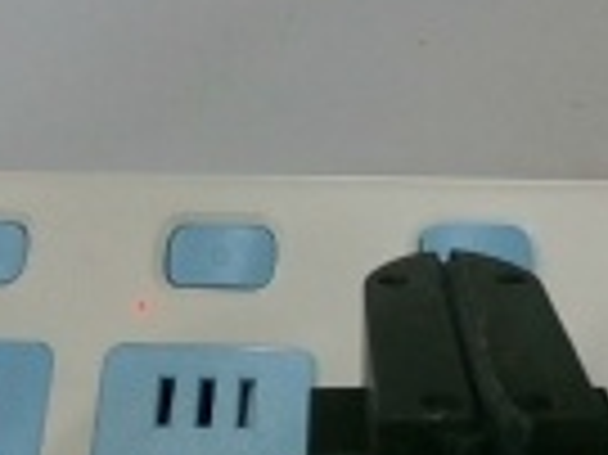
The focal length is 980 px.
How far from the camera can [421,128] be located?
0.206 meters

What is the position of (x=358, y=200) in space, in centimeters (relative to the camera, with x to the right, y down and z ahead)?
(1.0, -0.5, 16.8)

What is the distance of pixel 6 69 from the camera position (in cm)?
22.1

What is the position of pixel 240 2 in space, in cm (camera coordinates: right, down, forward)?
(-1.4, -5.0, 22.4)

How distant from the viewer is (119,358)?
0.522ft

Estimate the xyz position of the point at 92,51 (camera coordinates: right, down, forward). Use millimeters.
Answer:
(-46, -39, 221)

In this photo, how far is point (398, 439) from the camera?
0.080 meters

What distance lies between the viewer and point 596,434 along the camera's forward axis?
78 millimetres

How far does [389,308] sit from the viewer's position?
103 millimetres

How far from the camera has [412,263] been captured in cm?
12.3

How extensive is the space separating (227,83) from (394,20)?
3.9 cm

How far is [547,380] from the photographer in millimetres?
83

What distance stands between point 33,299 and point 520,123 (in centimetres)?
10.4

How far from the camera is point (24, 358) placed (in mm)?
160

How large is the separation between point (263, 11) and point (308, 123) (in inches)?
1.23

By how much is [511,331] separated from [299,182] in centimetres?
8.2

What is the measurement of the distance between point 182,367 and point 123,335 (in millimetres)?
11

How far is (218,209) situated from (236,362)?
28mm
